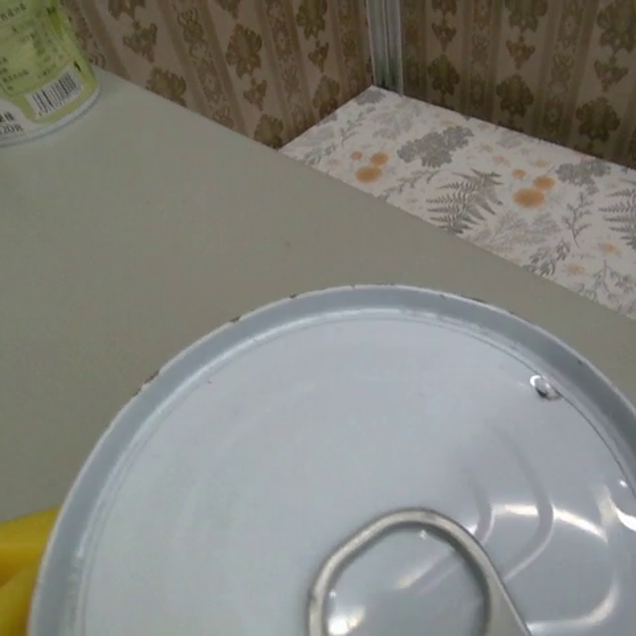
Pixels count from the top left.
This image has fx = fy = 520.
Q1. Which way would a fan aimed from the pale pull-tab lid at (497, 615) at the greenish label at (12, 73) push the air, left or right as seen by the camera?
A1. left

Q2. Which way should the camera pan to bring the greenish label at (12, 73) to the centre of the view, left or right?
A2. left

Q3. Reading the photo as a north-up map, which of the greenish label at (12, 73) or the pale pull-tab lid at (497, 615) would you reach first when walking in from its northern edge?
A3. the greenish label

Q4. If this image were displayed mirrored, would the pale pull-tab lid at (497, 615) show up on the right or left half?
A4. left

